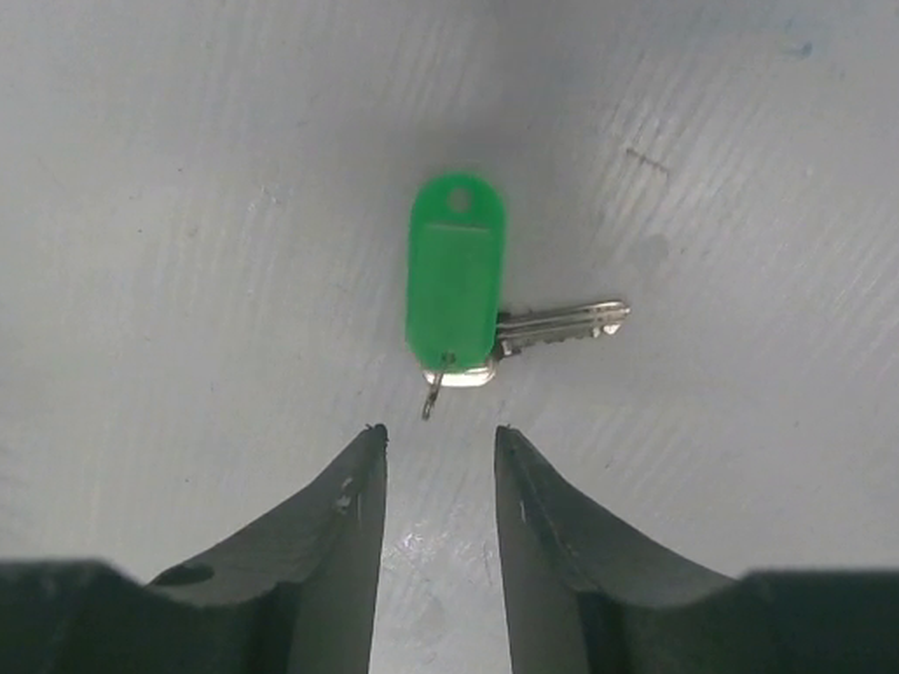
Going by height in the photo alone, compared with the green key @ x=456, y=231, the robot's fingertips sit lower.
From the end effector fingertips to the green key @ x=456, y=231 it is 0.049 metres.
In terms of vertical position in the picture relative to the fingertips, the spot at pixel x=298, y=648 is further down.
